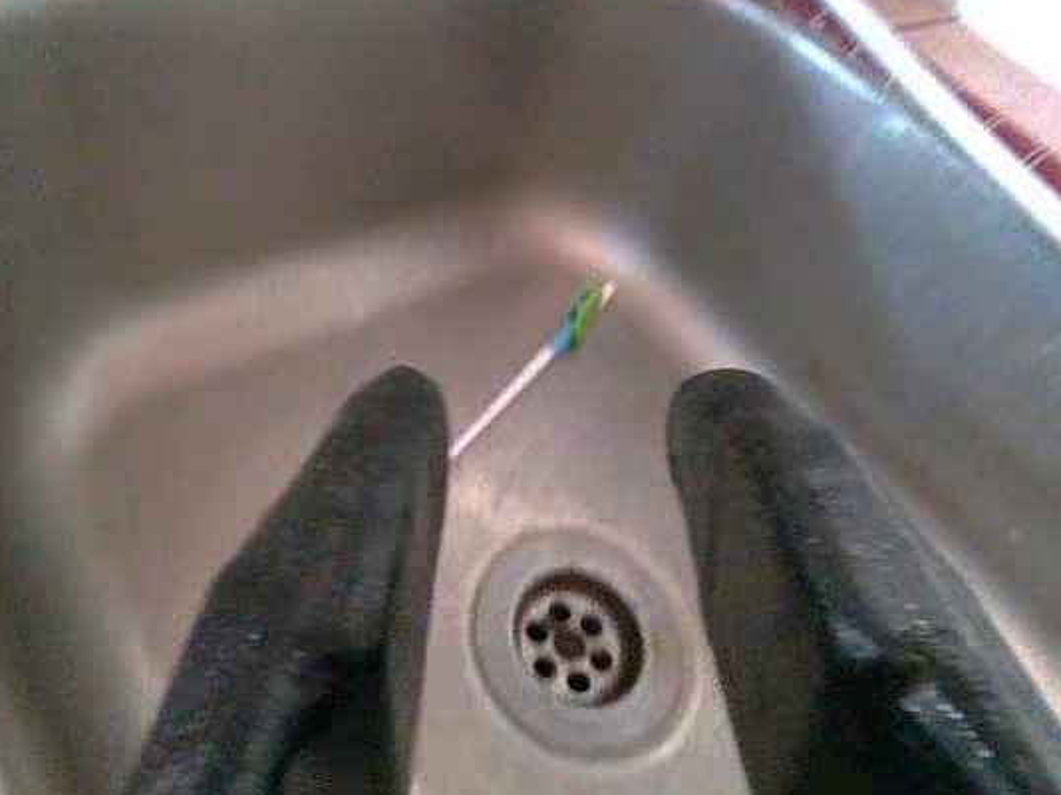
Width of the drain at (577,629) please. A rough figure will do. Reply in plain English. 2 inches, roughly.
Compute the depth of the drain at (577,629) in camera coordinates. A rough figure will do. Reply in plain English. I'd estimate 12 inches.
need distance the toothbrush at (591,301) to the drain at (577,629)
A rough figure will do. Reply in plain English. That's roughly 6 inches.
